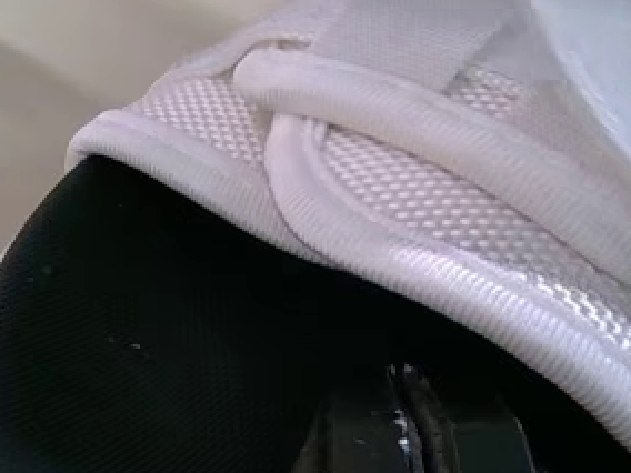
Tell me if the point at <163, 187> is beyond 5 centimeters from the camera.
Yes.
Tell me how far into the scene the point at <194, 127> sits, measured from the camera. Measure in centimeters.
11.1 centimeters.
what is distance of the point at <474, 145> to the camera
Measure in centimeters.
9.4 centimeters.
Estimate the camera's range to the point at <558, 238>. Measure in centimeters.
9.0 centimeters.
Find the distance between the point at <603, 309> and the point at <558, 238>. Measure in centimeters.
0.9 centimeters.
